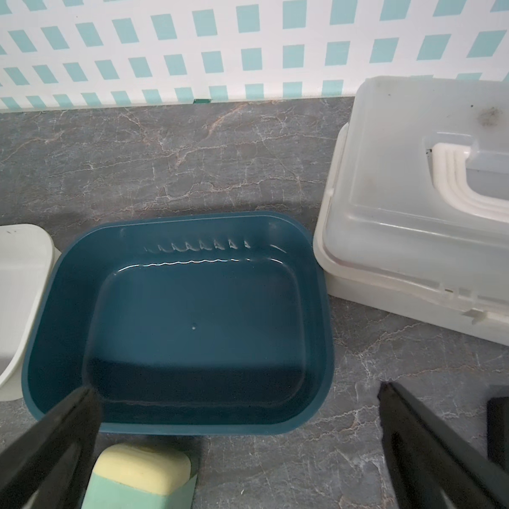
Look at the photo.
[INFO] sideways move to the white bin @ x=483, y=227 (cm; count right as positive): 14
